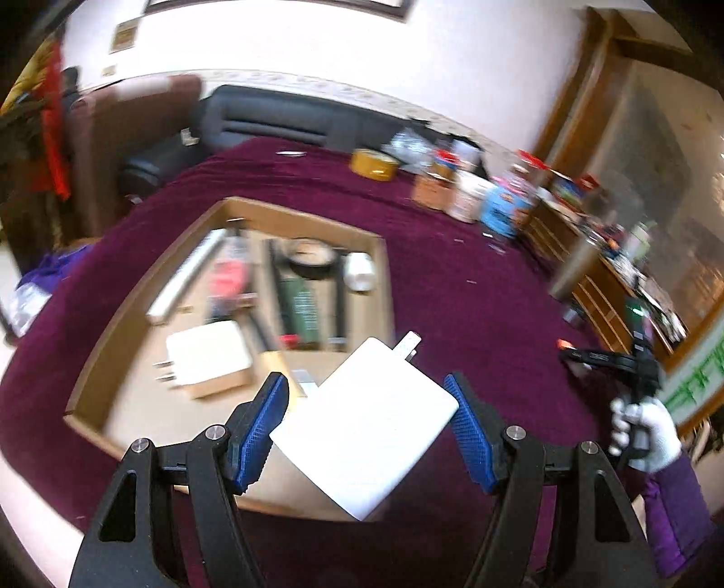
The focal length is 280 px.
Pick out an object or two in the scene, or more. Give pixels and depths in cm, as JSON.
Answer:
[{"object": "charger", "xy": [362, 429], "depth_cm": 8.6}]

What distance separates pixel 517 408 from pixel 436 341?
0.120 m

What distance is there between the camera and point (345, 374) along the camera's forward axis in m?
0.097

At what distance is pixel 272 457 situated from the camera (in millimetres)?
154

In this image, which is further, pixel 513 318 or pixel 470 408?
pixel 513 318

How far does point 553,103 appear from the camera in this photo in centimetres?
121.8

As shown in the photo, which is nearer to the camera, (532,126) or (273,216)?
(273,216)

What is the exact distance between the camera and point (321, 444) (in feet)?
0.269

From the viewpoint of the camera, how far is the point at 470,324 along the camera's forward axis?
0.330 meters

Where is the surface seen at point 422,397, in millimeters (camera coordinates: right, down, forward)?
(21, 32, 93)

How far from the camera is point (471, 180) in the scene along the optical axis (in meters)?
0.544

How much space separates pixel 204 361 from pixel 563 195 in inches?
61.31

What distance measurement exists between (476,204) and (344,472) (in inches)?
24.43

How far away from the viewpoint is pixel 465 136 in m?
1.498

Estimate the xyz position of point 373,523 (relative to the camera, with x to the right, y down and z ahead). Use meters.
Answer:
(0.007, 0.143, 0.141)

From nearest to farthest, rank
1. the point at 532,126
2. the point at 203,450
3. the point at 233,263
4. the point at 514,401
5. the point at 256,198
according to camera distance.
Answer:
the point at 203,450, the point at 233,263, the point at 514,401, the point at 256,198, the point at 532,126

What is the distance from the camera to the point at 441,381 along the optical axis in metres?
0.251

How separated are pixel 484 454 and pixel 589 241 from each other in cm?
57.0
